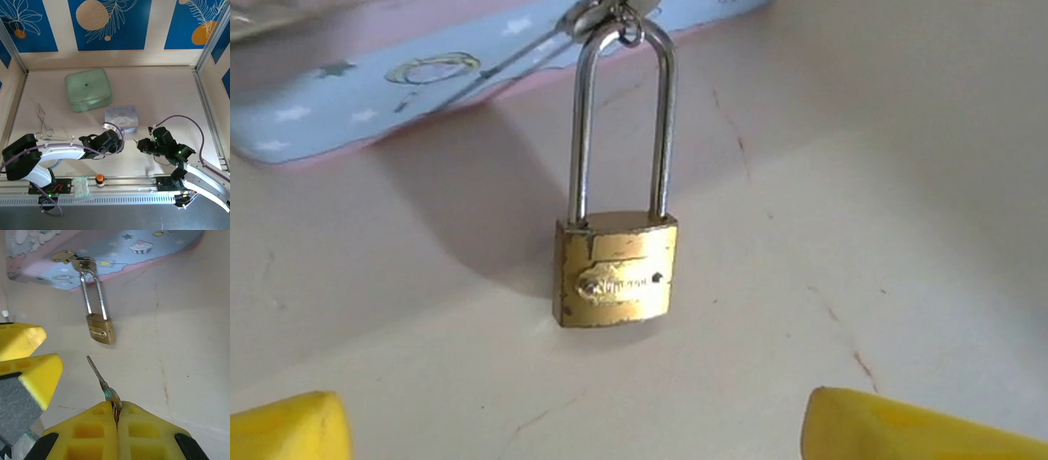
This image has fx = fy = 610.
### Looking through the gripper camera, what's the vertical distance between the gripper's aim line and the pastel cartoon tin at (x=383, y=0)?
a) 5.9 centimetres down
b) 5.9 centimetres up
b) 5.9 centimetres up

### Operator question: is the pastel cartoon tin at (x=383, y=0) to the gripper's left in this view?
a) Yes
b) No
a) Yes

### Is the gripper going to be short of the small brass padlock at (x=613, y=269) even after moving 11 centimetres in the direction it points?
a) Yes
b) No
b) No

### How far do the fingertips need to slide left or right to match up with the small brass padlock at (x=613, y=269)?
0.9 centimetres right

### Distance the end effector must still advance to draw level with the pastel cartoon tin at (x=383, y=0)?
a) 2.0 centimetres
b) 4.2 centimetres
a) 2.0 centimetres

